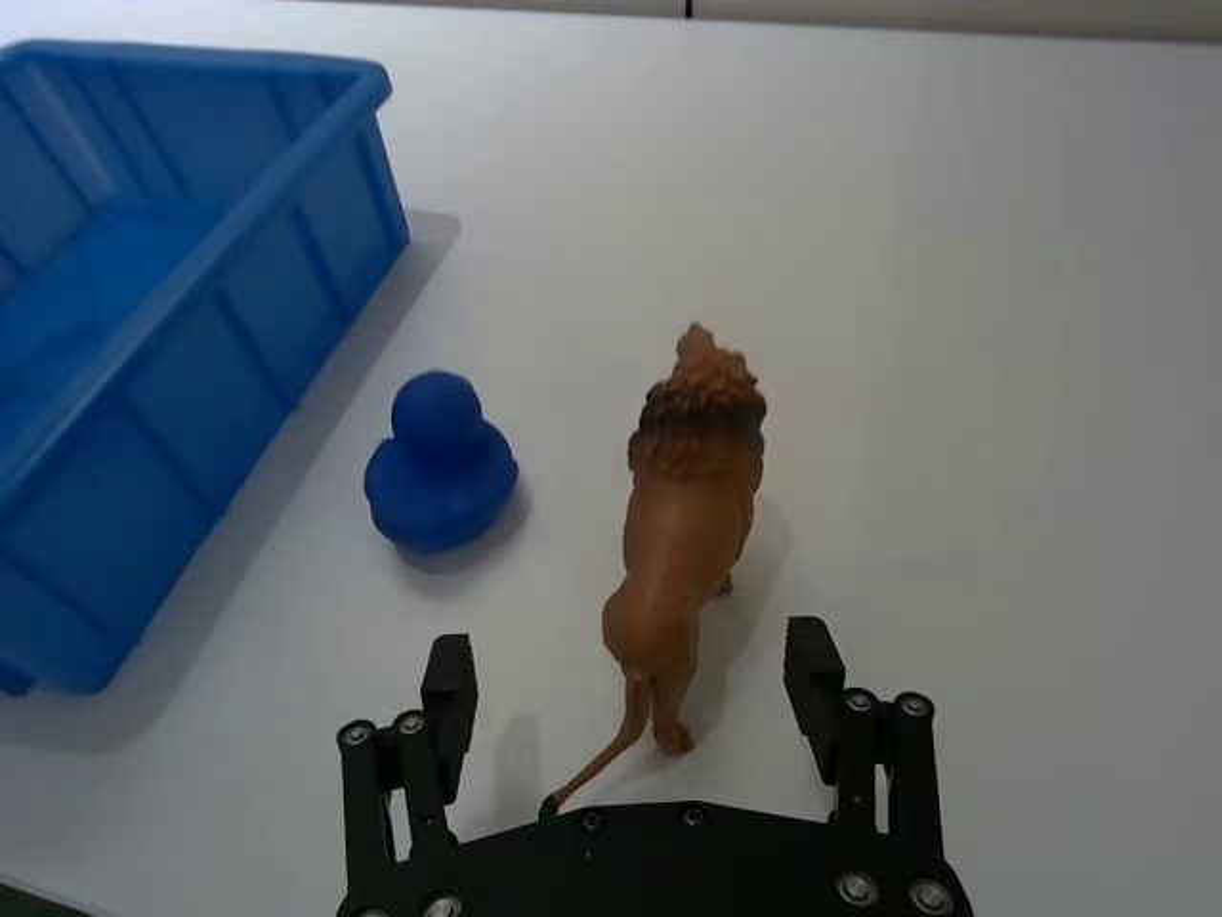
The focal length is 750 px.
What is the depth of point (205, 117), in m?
0.32
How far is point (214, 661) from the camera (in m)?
0.21
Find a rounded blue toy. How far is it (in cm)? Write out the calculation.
Position in the image: (440, 482)
Edges: (411, 548), (475, 393)
Span in the image = √((475 - 411)² + (548 - 393)²) = 168 px
Actual span ≈ 4.9 cm
Depth = focal length · actual span / span in the image = 750 · 4.9 / 168 = 21.9 cm
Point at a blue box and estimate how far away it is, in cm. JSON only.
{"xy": [201, 211], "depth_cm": 35.6}
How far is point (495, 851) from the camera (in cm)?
10.6
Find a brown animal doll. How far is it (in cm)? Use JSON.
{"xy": [697, 440], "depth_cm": 17.6}
